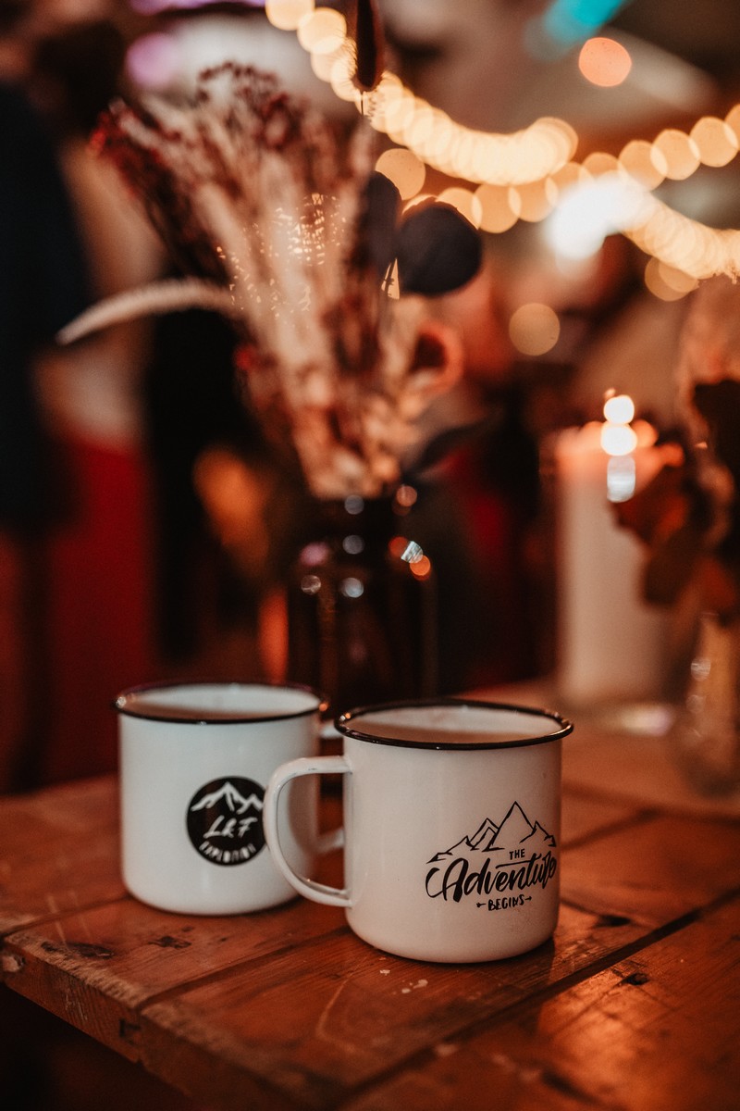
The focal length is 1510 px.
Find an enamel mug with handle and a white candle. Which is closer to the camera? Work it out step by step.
Enamel mug with handle: pixel (441, 828), depth ≈ 57.4 cm
White candle: pixel (604, 568), depth ≈ 99.7 cm
Compare the depths: 57.4 < 99.7
Answer: enamel mug with handle
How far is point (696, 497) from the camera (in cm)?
77.6
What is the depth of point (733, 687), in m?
0.813
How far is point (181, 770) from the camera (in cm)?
61.7
